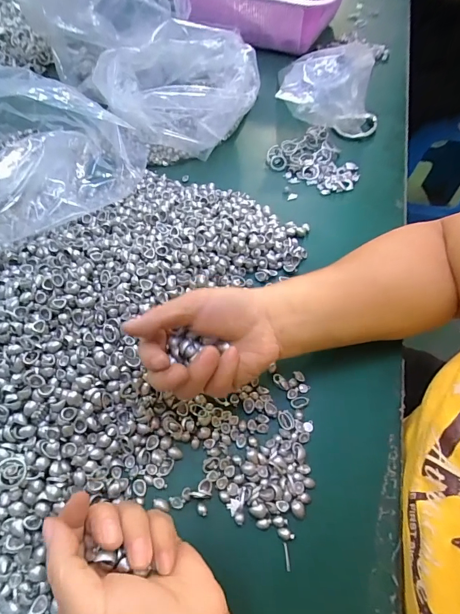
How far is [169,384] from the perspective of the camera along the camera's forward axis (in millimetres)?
239

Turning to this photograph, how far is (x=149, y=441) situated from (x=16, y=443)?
101mm

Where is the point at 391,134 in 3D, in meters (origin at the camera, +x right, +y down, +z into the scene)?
(0.214, -0.233, 0.543)

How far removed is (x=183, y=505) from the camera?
10.26 inches

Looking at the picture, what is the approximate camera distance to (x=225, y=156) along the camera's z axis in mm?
511

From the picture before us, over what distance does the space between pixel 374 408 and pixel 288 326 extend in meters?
0.116

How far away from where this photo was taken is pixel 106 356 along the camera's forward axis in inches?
11.55

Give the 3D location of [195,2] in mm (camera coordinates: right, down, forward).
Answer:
(-60, -468, 591)

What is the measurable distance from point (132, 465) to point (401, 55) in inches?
28.70

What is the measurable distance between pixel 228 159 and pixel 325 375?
12.65 inches

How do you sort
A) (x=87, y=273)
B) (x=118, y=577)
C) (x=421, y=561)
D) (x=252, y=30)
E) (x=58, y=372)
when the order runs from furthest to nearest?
(x=252, y=30), (x=87, y=273), (x=58, y=372), (x=421, y=561), (x=118, y=577)

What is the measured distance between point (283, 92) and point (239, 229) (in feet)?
0.740

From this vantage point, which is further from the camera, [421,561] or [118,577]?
[421,561]

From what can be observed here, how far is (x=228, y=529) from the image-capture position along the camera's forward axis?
0.255 m

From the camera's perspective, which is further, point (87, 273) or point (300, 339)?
point (87, 273)

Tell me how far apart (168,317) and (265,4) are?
0.575 m

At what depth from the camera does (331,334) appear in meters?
0.296

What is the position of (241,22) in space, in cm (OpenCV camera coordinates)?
(1.2, -44.4, 60.7)

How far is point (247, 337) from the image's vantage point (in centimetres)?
26.6

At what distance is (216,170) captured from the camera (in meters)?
0.486

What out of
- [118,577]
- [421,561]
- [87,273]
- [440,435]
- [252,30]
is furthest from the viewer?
[252,30]

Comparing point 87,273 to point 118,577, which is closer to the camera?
point 118,577

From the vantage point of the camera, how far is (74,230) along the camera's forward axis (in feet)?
1.203
